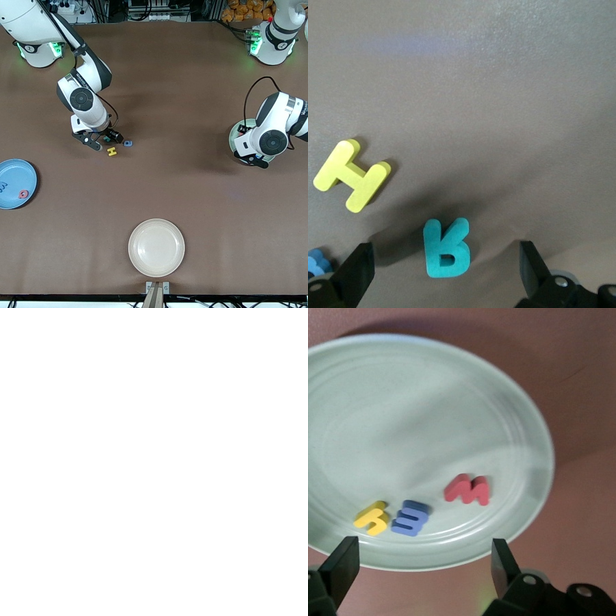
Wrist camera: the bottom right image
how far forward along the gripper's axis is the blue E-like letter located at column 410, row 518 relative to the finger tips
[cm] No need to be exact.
Approximately 5 centimetres.
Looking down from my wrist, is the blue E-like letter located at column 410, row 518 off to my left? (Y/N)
Y.
